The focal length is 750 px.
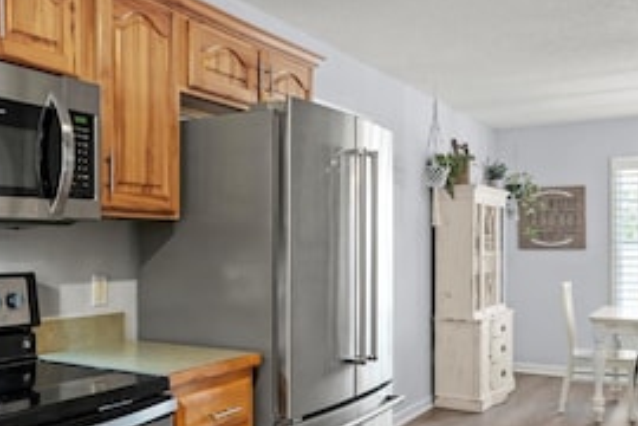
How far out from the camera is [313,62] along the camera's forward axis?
367 centimetres

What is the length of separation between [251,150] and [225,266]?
421 mm

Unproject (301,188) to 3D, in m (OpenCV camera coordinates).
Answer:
(-0.07, -0.08, 2.61)

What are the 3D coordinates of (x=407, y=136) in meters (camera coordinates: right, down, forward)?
(0.63, -0.56, 5.70)

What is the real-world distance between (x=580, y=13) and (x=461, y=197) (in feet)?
7.00

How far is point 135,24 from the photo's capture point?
2508 millimetres

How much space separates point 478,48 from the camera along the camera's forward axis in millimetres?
4677

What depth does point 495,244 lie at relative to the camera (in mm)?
6352

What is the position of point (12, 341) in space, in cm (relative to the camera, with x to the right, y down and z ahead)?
(-99, 41, 228)

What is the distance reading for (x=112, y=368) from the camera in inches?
87.2

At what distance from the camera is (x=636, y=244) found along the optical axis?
726 cm

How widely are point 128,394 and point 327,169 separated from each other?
116 centimetres

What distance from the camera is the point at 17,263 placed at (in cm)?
240

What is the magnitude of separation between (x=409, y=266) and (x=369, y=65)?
1.50 meters

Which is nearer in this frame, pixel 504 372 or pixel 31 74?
pixel 31 74

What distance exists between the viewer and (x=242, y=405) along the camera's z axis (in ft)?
8.12

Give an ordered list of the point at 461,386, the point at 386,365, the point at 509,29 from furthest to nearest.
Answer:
the point at 461,386 > the point at 509,29 > the point at 386,365

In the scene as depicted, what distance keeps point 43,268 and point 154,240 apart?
467 millimetres

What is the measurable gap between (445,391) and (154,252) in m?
3.65

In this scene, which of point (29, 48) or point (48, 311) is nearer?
point (29, 48)

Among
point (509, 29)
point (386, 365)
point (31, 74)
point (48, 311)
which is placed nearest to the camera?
point (31, 74)

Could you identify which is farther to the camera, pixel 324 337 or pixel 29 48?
pixel 324 337

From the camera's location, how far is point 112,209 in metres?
2.39
